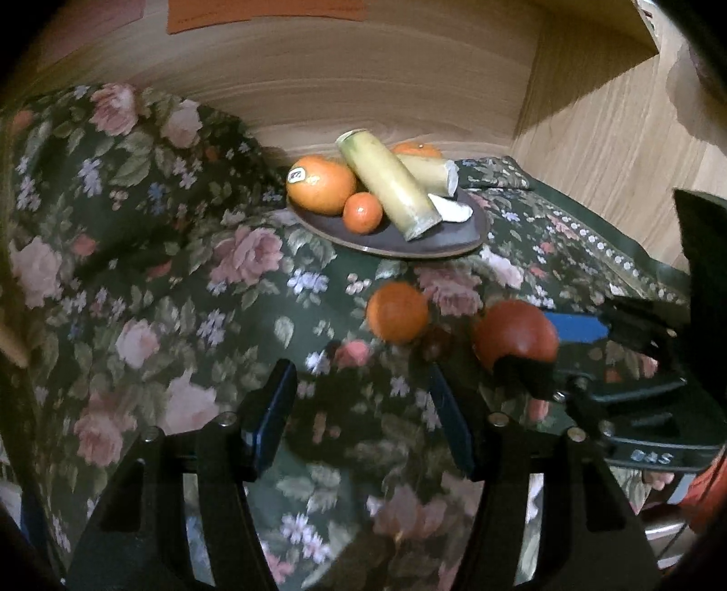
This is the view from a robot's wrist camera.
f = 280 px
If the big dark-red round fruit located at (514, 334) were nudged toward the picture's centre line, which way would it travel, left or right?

Left

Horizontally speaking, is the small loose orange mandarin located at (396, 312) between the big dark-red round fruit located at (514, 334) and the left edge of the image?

Yes

